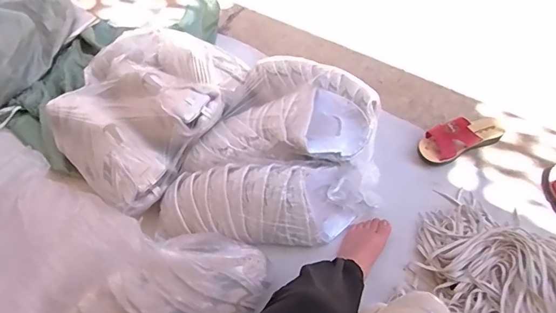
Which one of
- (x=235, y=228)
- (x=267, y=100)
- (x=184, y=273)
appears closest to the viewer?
(x=184, y=273)

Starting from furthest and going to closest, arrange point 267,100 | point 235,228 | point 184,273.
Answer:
point 267,100, point 235,228, point 184,273

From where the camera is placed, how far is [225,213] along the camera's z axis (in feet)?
2.766

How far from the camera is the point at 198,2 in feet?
3.922

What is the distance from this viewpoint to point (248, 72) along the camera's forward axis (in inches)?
42.11

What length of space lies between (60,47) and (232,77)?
1.970 ft

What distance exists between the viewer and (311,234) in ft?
2.873

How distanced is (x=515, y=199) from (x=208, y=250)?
725mm

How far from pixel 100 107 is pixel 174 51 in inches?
8.30

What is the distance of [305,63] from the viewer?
1011mm

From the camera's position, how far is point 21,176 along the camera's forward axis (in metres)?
0.910

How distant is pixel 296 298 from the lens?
491 millimetres

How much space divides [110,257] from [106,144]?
0.268 metres

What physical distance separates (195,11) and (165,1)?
28.9cm

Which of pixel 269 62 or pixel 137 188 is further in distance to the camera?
pixel 269 62

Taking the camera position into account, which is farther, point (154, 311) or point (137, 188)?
point (137, 188)

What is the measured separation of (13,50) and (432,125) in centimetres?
114.3

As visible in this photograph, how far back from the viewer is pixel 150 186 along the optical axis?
2.868ft

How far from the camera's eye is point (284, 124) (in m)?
0.904

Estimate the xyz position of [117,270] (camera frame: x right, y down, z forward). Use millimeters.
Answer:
(-282, 200, 738)

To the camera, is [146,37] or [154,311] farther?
[146,37]

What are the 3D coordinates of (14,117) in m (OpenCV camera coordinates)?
(-0.714, -0.106, 1.135)

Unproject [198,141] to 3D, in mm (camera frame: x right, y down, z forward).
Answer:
(-178, -33, 937)
